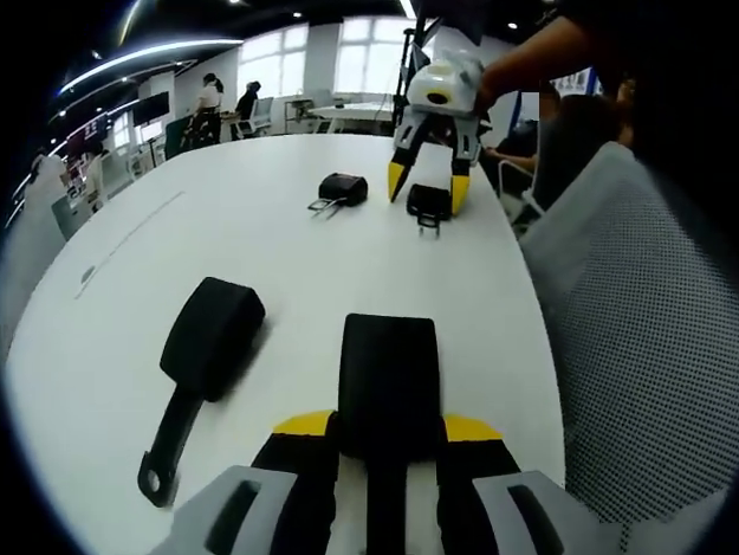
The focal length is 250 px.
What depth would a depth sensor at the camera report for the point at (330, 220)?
~0.262 m
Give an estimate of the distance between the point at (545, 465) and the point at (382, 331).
~0.131 m
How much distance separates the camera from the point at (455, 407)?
~0.122 m
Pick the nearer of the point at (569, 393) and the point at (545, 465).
The point at (545, 465)
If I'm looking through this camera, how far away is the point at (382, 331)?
~0.117 m
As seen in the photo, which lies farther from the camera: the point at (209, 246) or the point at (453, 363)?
The point at (209, 246)
